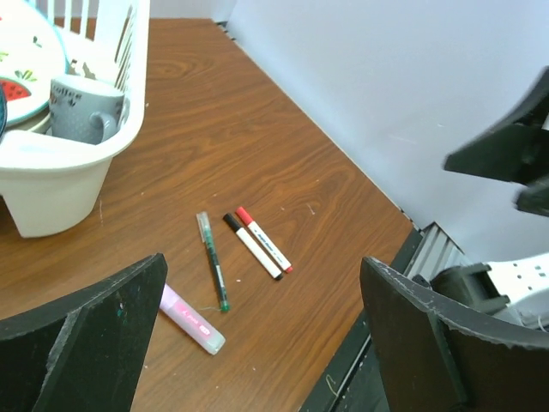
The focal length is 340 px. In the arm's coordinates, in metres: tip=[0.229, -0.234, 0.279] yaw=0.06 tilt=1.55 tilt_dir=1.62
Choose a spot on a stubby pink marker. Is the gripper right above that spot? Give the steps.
Stubby pink marker: at (174, 306)
Where the gripper would land: (149, 390)
Error right in the image ≈ 0.005 m
Error up in the image ≈ 0.081 m
Image right, in the arm's axes = (cos(yaw), sin(yaw)) = (cos(0.06), sin(0.06)) = (0.998, 0.060)
Image up, in the arm's axes = (-sin(yaw), cos(yaw)) = (-0.060, 0.998)
Move = error right × image right + error up × image up = 0.005 × (0.998, 0.060) + 0.081 × (-0.060, 0.998) = (0.000, 0.081) m
New position = tip + move = (0.229, -0.234) + (0.000, 0.081) = (0.229, -0.153) m
Distance to move = √(0.000² + 0.081²) = 0.081 m
Lined up (within 0.02 m)? 0.081 ≥ 0.02, so no
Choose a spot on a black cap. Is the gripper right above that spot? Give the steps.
Black cap: at (227, 218)
Where the gripper would land: (149, 390)
Error right in the image ≈ 0.056 m
Error up in the image ≈ 0.230 m
Image right, in the arm's axes = (cos(yaw), sin(yaw)) = (cos(0.06), sin(0.06)) = (0.998, 0.060)
Image up, in the arm's axes = (-sin(yaw), cos(yaw)) = (-0.060, 0.998)
Move = error right × image right + error up × image up = 0.056 × (0.998, 0.060) + 0.230 × (-0.060, 0.998) = (0.042, 0.233) m
New position = tip + move = (0.229, -0.234) + (0.042, 0.233) = (0.271, -0.001) m
Distance to move = √(0.042² + 0.233²) = 0.237 m
Lined up (within 0.02 m)? 0.237 ≥ 0.02, so no
